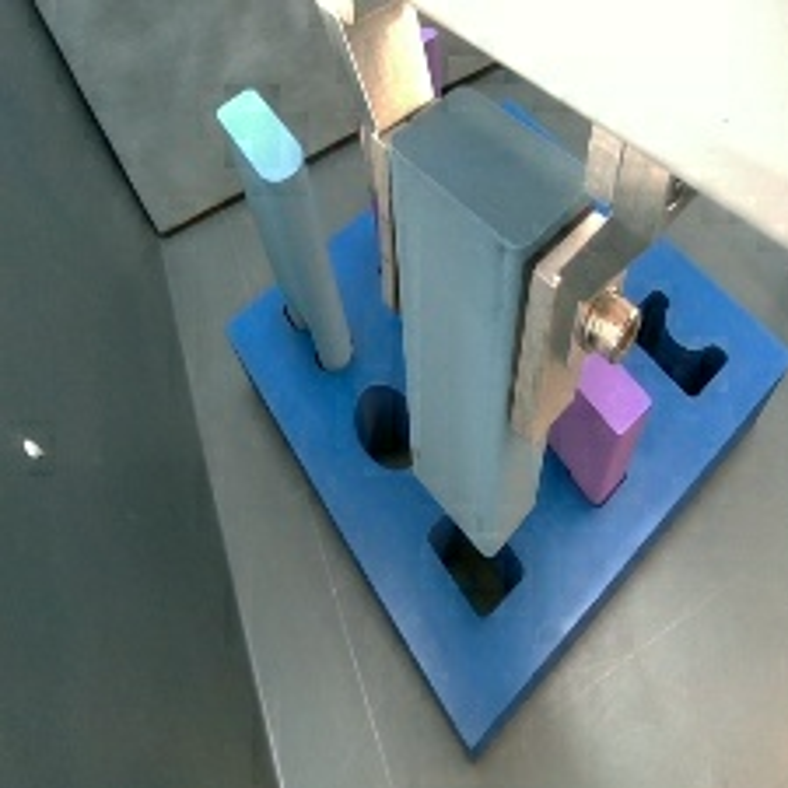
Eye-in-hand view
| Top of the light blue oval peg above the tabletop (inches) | 5.9 |
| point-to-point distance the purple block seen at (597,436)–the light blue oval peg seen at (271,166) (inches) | 6.4 |
